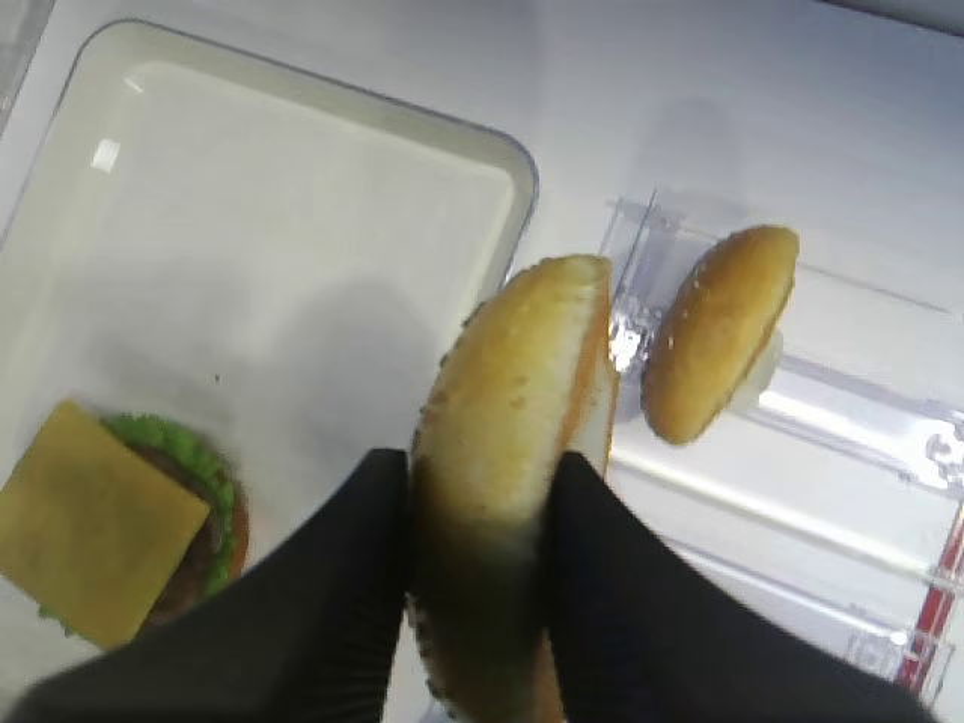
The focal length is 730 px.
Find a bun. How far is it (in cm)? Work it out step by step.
Location: (717, 327)
Edge pixels: (657, 434), (774, 226)
Apparent span = √((774 − 657)² + (434 − 226)²) = 239 px
Actual span ≈ 8.7 cm
Distance from the camera = focal length × actual span / apparent span = 730 × 8.7 / 239 = 26.6 cm
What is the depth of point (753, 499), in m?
0.333
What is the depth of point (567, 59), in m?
0.367
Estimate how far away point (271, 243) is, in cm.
38.3
